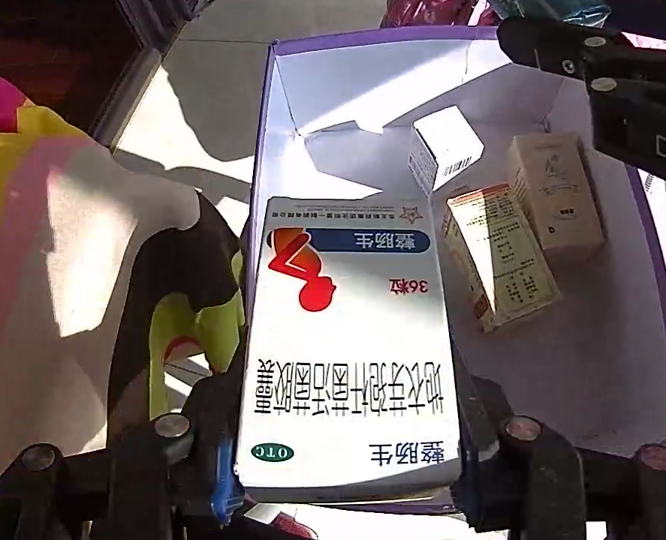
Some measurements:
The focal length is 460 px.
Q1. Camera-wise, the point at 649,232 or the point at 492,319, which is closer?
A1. the point at 649,232

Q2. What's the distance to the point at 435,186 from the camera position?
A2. about 34.5 cm

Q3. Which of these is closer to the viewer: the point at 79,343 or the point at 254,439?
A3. the point at 254,439

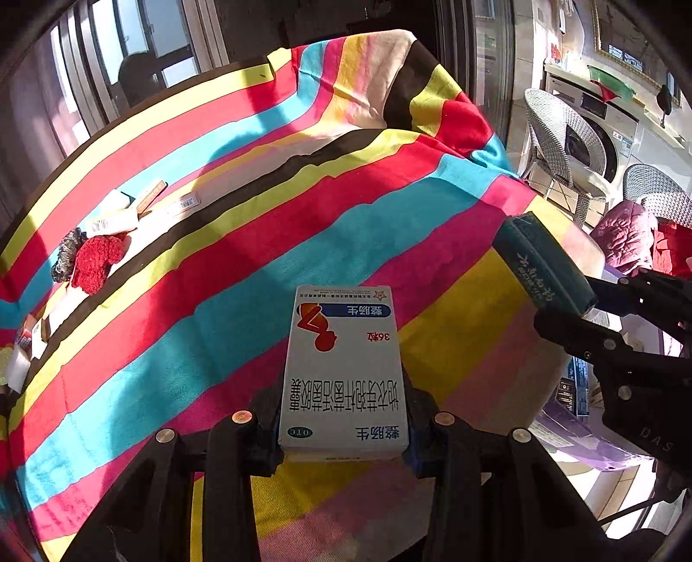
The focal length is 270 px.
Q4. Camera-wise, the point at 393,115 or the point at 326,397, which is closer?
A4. the point at 326,397

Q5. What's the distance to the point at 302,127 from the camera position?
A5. about 39.6 cm

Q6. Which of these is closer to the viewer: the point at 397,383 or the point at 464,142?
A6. the point at 397,383

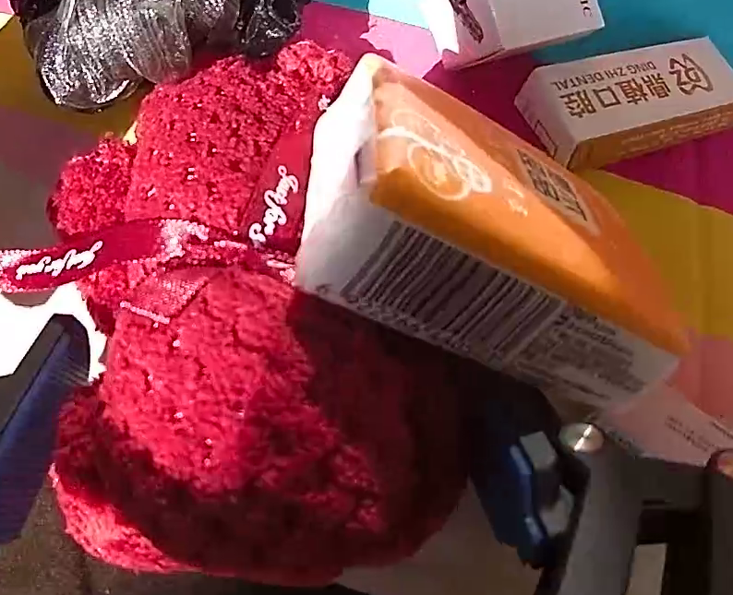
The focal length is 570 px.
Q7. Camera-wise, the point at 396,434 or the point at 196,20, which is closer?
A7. the point at 396,434

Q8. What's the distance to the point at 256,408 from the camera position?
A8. about 7.2 cm

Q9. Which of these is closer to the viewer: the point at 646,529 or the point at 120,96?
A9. the point at 646,529

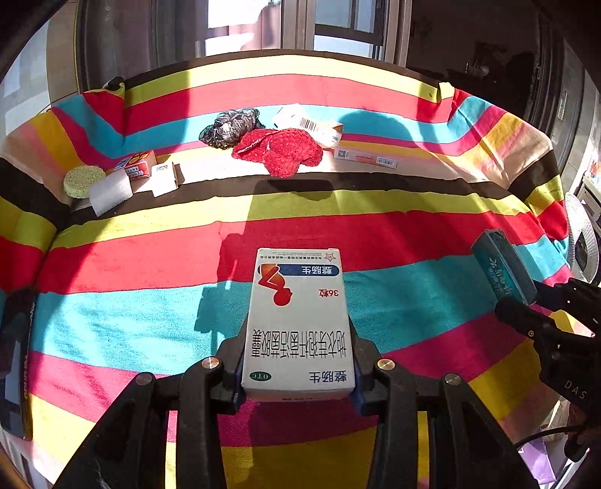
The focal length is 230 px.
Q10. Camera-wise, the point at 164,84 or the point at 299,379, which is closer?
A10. the point at 299,379

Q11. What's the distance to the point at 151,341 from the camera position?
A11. about 11.9 cm

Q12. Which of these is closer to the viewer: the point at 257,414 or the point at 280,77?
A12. the point at 257,414

